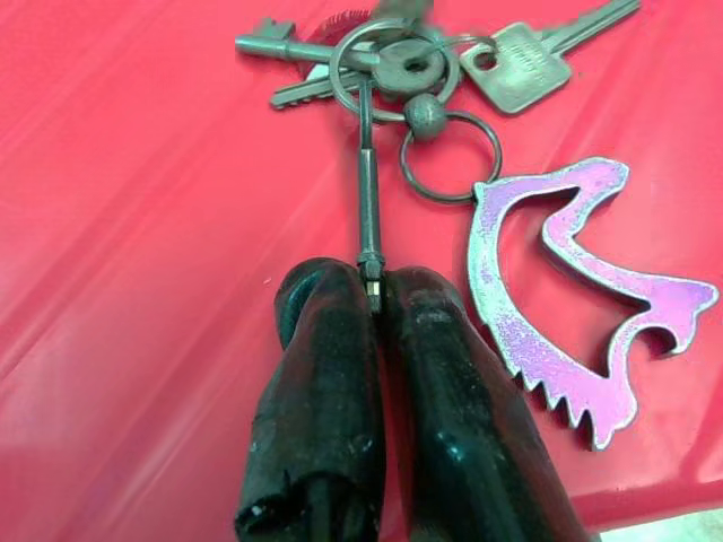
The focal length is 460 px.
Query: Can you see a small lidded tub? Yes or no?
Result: No
Query: Give the pixel coordinates of the pink shark-shaped charm.
Result: (577,294)
Query: From the viewpoint of this shot, is the keys at pixel (395,68) under 300 mm away? Yes or no?
Result: Yes
